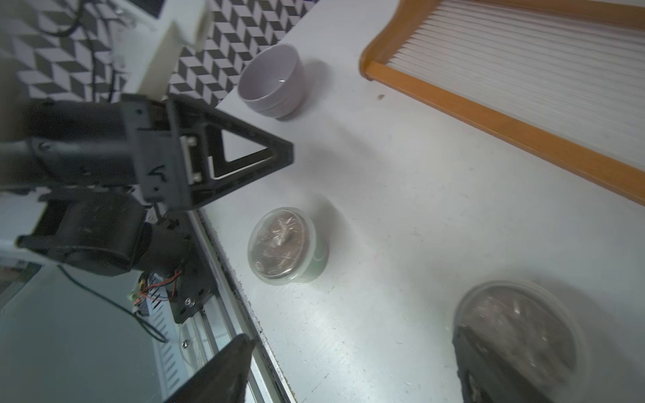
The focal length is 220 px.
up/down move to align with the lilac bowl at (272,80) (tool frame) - 101 millimeters up
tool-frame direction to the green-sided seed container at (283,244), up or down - down
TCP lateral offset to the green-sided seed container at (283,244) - 63 millimeters to the left
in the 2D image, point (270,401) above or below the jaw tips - below
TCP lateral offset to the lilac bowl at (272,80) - 127 millimeters to the left
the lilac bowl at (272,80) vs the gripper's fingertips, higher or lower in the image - higher
